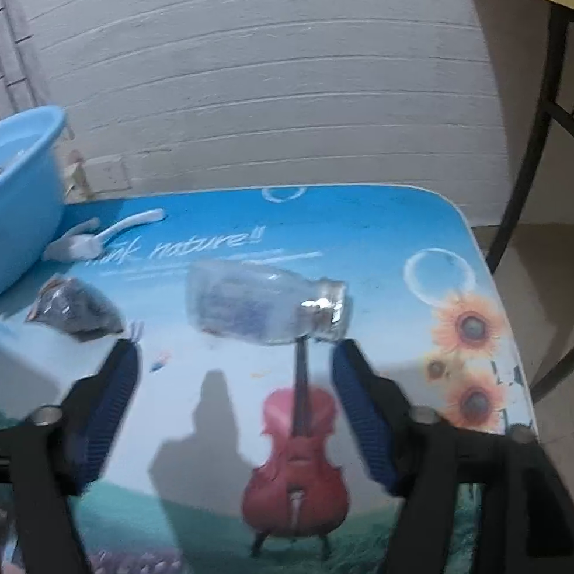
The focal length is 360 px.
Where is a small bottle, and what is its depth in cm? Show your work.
Location: (237, 299)
Opposite edges: (187, 289), (348, 320)
Apparent span = √((348 − 187)² + (320 − 289)²) = 164 px
Actual span ≈ 8.3 cm
Depth = focal length × actual span / apparent span = 360 × 8.3 / 164 = 18.2 cm
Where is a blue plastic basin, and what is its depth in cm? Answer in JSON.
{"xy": [4, 228], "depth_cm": 21.7}
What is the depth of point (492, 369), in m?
0.144
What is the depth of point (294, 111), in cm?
68.4
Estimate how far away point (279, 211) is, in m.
0.270
